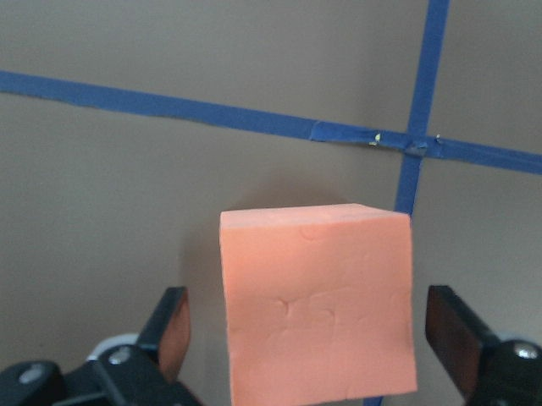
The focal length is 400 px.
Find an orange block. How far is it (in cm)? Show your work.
Location: (318, 275)
Opposite edges: (226, 310), (410, 299)
Span in pixels = √((410 − 226)² + (310 − 299)²) = 184 px
True span ≈ 5.8 cm
Distance = focal length × true span / span in pixels = 400 × 5.8 / 184 = 12.6 cm
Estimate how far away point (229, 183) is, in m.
0.179
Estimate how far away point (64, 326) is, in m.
0.175
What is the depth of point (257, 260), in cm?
12.0
